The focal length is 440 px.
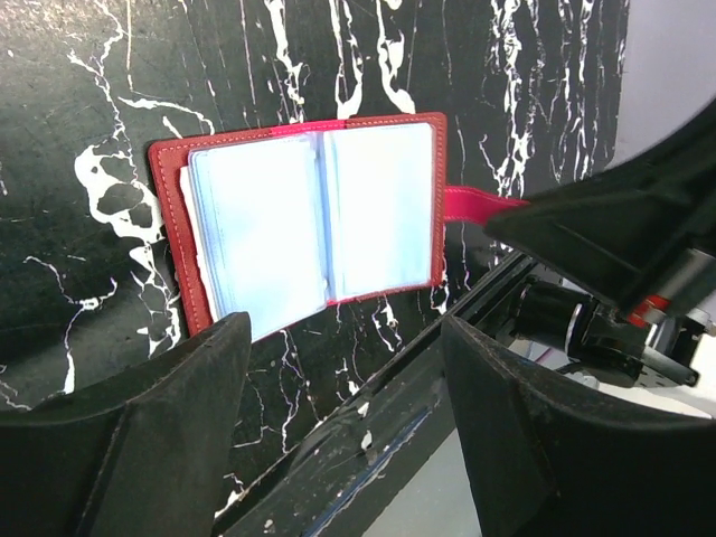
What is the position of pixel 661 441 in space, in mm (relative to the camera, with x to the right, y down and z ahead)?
(33, 18, 46)

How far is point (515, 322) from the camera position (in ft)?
1.462

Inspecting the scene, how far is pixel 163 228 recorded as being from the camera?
0.610ft

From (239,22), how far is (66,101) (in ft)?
0.258

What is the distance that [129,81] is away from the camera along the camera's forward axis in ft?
0.535

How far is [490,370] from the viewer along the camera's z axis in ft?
0.327

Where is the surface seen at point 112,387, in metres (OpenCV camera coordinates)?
(-0.045, 0.022, 0.082)

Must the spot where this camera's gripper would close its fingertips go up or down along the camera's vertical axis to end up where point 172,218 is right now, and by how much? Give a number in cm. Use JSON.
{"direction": "up", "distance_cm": 4.1}

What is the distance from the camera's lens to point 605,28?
0.448 meters

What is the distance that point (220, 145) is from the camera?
19.0 centimetres

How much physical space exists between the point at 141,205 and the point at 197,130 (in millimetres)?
40

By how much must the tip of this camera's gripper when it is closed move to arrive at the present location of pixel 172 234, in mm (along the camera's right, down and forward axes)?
(-73, -34, 36)

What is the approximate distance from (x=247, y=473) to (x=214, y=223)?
153 millimetres

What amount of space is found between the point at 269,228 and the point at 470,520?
0.489 meters

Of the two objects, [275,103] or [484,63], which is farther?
[484,63]

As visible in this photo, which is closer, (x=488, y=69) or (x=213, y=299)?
(x=213, y=299)

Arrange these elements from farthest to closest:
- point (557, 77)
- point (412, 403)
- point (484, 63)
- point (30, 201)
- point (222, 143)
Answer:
1. point (557, 77)
2. point (412, 403)
3. point (484, 63)
4. point (222, 143)
5. point (30, 201)

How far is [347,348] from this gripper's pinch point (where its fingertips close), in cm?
14.3

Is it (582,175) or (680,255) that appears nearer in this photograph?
(680,255)

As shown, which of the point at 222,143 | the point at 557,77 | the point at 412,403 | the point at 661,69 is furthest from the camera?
the point at 661,69

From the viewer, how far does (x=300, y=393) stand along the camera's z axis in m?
0.268

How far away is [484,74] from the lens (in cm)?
32.0

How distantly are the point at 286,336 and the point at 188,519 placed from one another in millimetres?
156

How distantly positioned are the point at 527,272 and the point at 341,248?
0.926 feet

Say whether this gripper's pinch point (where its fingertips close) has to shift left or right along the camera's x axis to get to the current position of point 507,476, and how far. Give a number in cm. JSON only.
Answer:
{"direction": "right", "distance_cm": 3.4}

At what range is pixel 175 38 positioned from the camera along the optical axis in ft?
0.559

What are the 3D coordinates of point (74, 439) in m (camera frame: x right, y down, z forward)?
(-0.035, 0.021, 0.055)
